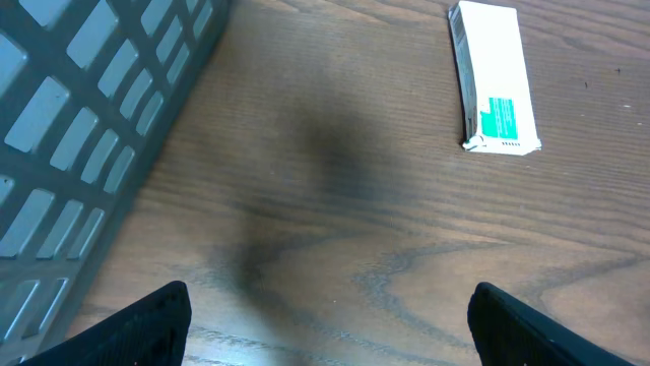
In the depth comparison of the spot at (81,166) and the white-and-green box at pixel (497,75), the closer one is the spot at (81,166).
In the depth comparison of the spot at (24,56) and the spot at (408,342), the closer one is the spot at (24,56).
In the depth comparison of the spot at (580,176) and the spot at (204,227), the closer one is the spot at (204,227).
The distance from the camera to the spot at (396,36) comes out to 0.277 metres.
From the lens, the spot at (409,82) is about 0.266 metres away.
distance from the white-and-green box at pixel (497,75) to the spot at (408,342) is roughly 0.201 metres
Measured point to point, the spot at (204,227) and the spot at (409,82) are 0.190 metres apart.
